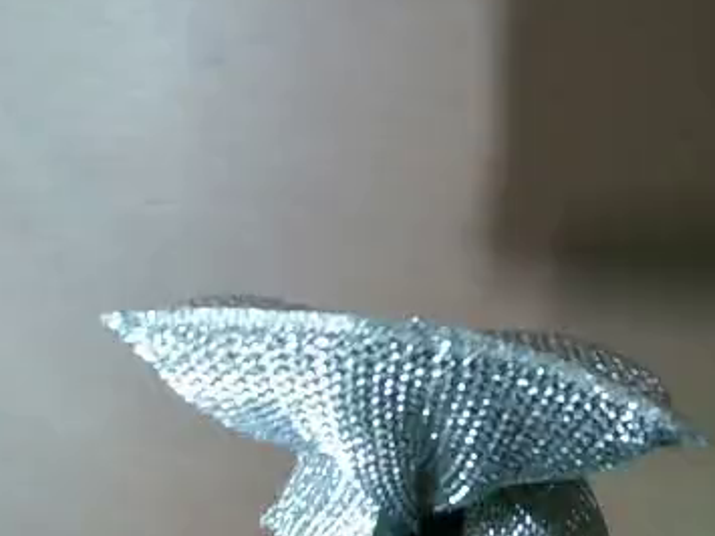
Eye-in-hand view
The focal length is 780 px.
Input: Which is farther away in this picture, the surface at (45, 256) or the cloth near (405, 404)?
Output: surface at (45, 256)
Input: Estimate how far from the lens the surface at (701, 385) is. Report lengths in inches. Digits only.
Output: 8.8
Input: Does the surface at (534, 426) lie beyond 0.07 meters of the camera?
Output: Yes
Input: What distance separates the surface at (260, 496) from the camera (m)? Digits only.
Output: 0.361
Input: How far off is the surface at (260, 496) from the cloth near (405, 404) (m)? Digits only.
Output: 0.253
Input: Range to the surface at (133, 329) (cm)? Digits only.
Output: 14.1
